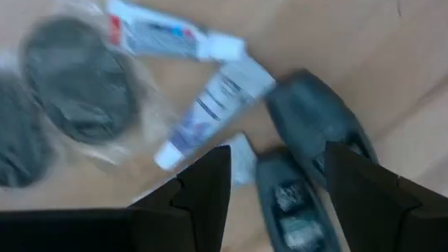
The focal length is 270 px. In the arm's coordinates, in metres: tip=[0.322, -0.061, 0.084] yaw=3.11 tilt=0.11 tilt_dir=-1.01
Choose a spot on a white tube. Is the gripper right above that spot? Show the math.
White tube: at (242, 82)
Spot straight below the gripper: (274, 112)
Error right in the image ≈ -0.020 m
Error up in the image ≈ 0.013 m
Image right, in the arm's axes = (cos(yaw), sin(yaw)) = (cos(3.11), sin(3.11)) = (-1.000, 0.032)
Image up, in the arm's axes = (-sin(yaw), cos(yaw)) = (-0.032, -1.000)
Move = error right × image right + error up × image up = -0.020 × (-1.000, 0.032) + 0.013 × (-0.032, -1.000) = (0.020, -0.014) m
New position = tip + move = (0.322, -0.061) + (0.020, -0.014) = (0.342, -0.075) m
Distance to move = √(0.020² + (-0.014)²) = 0.024 m
Lined up (within 0.02 m)? 0.024 ≥ 0.02, so no
